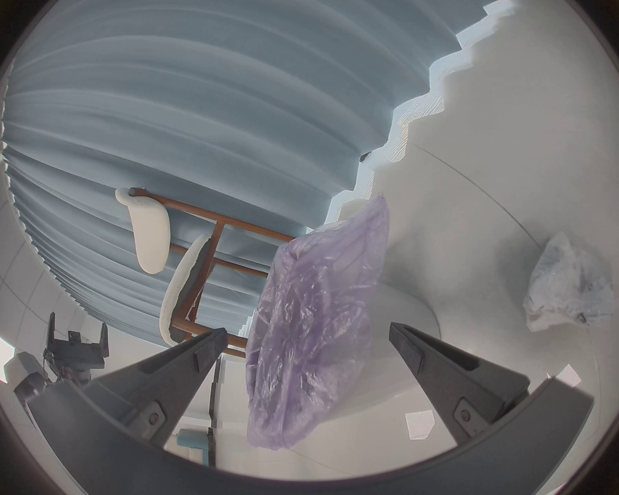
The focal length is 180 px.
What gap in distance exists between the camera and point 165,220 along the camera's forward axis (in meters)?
0.577

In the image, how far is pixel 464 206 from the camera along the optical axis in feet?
0.801

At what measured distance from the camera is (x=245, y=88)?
1.189ft

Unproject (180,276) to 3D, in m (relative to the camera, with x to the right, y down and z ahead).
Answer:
(-0.331, 0.074, 0.388)

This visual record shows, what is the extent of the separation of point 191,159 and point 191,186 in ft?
0.380

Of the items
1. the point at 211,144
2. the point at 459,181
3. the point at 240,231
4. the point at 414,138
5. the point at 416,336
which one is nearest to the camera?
the point at 416,336

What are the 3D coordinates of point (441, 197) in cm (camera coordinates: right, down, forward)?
(26.1, -9.9, 29.2)

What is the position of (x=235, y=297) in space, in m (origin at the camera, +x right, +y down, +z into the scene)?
(-0.460, 0.307, 1.024)

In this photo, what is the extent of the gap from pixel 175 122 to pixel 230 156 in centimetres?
21.1

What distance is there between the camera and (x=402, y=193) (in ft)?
1.287

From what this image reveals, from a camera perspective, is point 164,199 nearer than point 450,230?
No

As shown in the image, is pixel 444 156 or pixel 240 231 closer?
pixel 444 156

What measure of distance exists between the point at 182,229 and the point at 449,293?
3.113 feet

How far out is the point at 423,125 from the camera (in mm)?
362

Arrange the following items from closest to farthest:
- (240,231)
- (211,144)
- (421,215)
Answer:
(421,215) → (211,144) → (240,231)

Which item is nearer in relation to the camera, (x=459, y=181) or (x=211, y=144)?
(x=459, y=181)

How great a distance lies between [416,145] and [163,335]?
81.5cm

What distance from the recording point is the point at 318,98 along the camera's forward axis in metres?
0.352

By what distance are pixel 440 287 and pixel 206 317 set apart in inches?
55.88

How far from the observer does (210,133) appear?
1.356 ft

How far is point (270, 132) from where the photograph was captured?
42.0 cm

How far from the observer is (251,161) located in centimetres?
54.1

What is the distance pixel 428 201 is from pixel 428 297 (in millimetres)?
195
